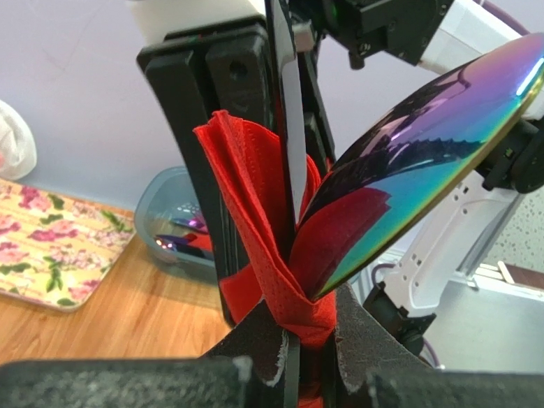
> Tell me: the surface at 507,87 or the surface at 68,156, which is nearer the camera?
The surface at 507,87
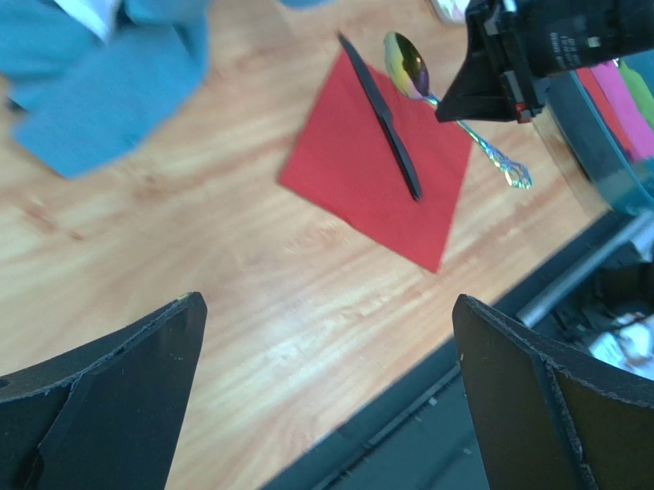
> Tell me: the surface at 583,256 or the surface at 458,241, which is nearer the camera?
The surface at 458,241
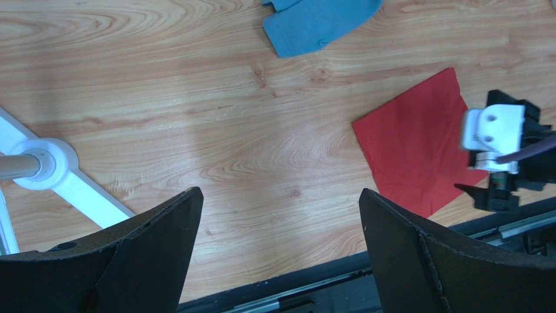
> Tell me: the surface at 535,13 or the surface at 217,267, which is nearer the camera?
The surface at 217,267
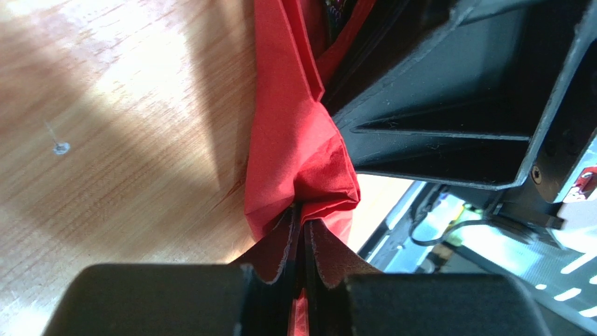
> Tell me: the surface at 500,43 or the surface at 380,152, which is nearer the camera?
The surface at 500,43
